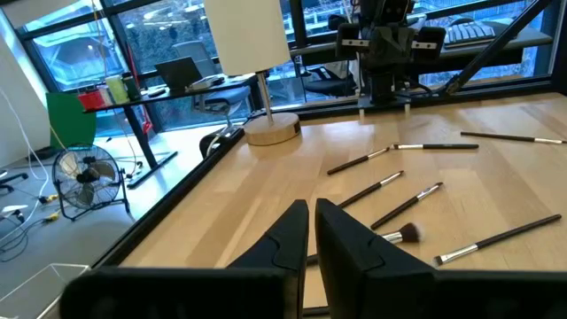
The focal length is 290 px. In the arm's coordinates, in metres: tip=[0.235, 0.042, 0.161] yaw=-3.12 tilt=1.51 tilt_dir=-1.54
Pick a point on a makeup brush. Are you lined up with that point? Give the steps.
Makeup brush: pixel (441, 260)
Spot straight below the gripper: below the image
Gap right in the image ≈ 0.117 m
Gap up in the image ≈ 0.131 m
Image right, in the arm's axes = (cos(yaw), sin(yaw)) = (cos(-3.12), sin(-3.12)) = (-1.000, -0.022)
Image up, in the arm's axes = (-sin(yaw), cos(yaw)) = (0.022, -1.000)
Move = gap right * image right + gap up * image up = 0.117 * (-1.000, -0.022) + 0.131 * (0.022, -1.000) = (-0.114, -0.134) m
Goal = tip + move = (0.235, 0.042) + (-0.114, -0.134) = (0.121, -0.092) m
Length of the move = sqrt((-0.114)^2 + (-0.134)^2) = 0.176 m
Lined up (within 0.02 m)? 0.176 >= 0.02, so no
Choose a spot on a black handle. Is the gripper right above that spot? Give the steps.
Black handle: pixel (485, 243)
Spot straight below the gripper: below the image
Gap right in the image ≈ 0.166 m
Gap up in the image ≈ 0.142 m
Image right, in the arm's axes = (cos(yaw), sin(yaw)) = (cos(-3.12), sin(-3.12)) = (-1.000, -0.022)
Image up, in the arm's axes = (-sin(yaw), cos(yaw)) = (0.022, -1.000)
Move = gap right * image right + gap up * image up = 0.166 * (-1.000, -0.022) + 0.142 * (0.022, -1.000) = (-0.163, -0.146) m
Goal = tip + move = (0.235, 0.042) + (-0.163, -0.146) = (0.072, -0.104) m
Length of the move = sqrt((-0.163)^2 + (-0.146)^2) = 0.219 m
Lined up (within 0.02 m)? 0.219 >= 0.02, so no
